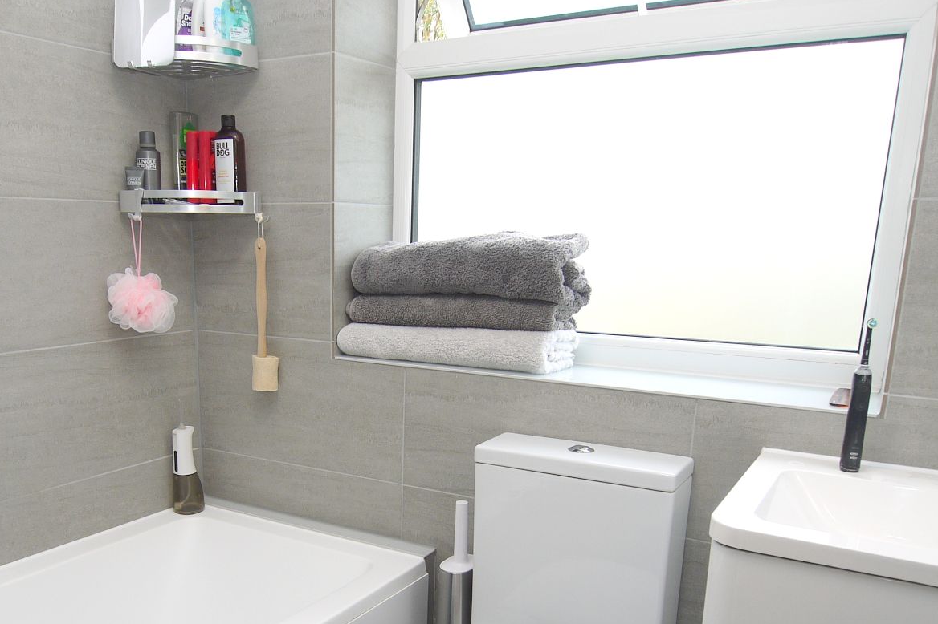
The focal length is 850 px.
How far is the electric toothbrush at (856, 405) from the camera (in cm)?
133.2
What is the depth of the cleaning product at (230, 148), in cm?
193.1
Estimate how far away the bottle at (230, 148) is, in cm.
193.1
